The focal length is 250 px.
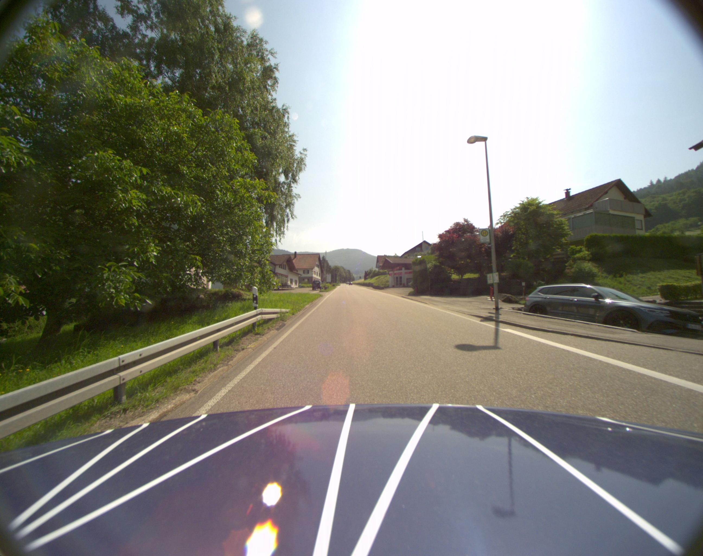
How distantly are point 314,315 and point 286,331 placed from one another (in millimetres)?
3317

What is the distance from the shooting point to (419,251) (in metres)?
79.7

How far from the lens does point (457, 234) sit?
84.8ft

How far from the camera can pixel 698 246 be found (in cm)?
2381

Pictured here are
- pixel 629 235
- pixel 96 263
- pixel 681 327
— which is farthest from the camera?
pixel 629 235

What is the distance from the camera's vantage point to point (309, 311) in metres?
12.9

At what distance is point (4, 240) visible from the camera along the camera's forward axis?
3.59 metres

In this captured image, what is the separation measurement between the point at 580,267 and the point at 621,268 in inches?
250

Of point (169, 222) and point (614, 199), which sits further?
point (614, 199)

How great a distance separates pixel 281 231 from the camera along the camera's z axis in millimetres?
16271

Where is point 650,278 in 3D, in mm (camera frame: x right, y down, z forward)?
(23131, -204, 19205)

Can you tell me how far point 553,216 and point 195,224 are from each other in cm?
2727

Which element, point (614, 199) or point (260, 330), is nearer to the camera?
point (260, 330)

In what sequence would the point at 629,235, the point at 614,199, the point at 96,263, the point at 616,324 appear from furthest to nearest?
the point at 614,199 > the point at 629,235 > the point at 616,324 > the point at 96,263

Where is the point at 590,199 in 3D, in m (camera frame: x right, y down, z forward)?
(28.63, -9.83, 29.76)

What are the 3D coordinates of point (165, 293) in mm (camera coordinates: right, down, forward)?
(-4325, 297, 5688)

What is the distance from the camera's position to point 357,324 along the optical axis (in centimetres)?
900

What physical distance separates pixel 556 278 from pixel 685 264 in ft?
42.0

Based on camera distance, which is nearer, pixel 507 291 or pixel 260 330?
pixel 260 330

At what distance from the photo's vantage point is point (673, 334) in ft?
21.4

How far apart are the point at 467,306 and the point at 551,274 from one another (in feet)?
44.0

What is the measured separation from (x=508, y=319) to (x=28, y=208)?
13395 millimetres

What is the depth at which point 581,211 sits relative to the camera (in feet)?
96.3
